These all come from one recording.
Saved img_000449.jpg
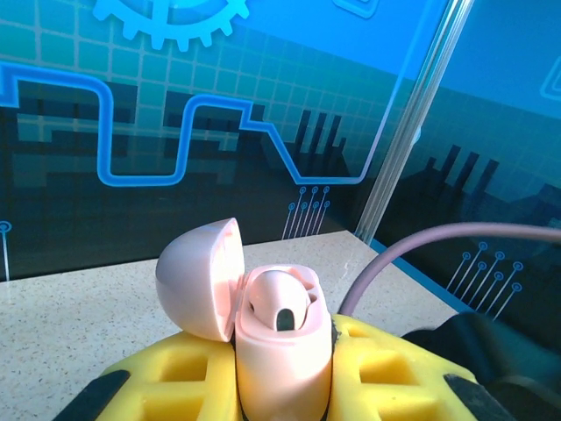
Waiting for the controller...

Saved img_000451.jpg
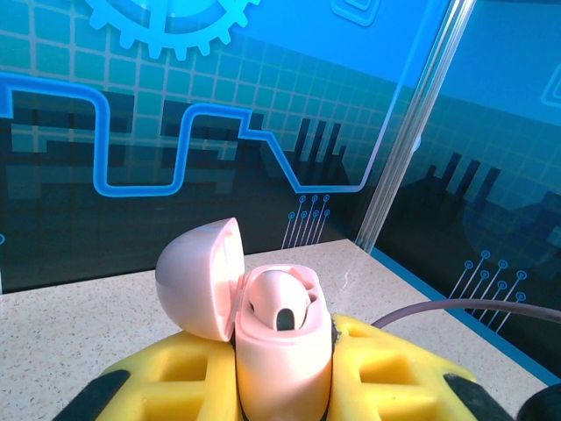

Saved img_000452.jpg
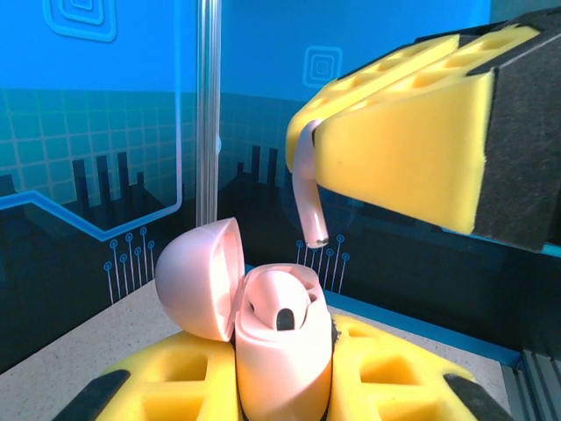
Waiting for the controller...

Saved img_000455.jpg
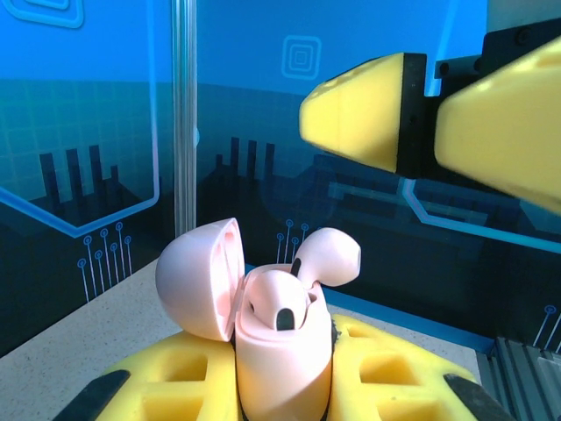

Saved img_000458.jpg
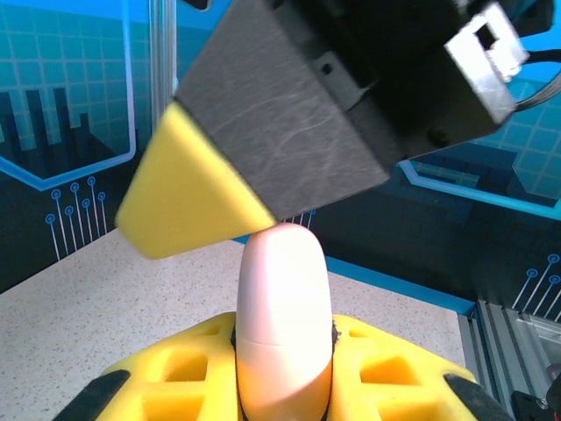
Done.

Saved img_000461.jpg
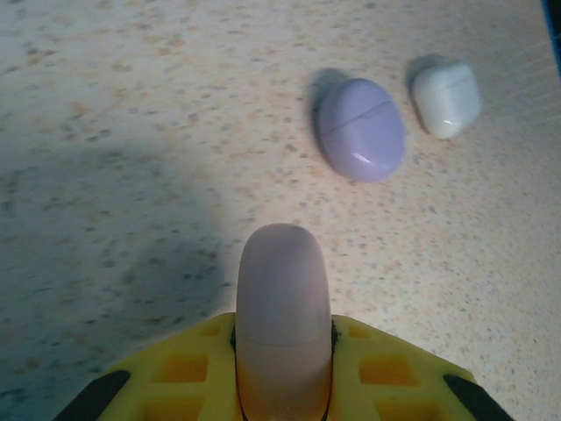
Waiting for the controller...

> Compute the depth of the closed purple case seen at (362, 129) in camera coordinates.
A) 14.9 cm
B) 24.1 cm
A
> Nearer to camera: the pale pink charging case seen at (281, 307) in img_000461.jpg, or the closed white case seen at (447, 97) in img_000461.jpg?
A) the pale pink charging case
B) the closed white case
A
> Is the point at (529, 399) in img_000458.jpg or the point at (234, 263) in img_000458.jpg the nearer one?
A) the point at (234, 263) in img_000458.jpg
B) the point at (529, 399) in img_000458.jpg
B
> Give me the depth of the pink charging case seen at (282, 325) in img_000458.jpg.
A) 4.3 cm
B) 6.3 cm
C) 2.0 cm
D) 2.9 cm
B
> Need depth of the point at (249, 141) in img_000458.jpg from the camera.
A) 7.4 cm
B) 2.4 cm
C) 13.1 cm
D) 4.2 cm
A
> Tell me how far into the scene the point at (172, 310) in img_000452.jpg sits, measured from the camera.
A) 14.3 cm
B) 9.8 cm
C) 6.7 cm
C
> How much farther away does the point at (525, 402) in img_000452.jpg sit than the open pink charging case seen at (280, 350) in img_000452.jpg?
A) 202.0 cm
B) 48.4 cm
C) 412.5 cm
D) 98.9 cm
B
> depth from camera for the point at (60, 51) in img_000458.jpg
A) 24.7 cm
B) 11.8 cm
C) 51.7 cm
C
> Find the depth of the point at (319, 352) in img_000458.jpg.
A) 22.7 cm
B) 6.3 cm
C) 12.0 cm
B
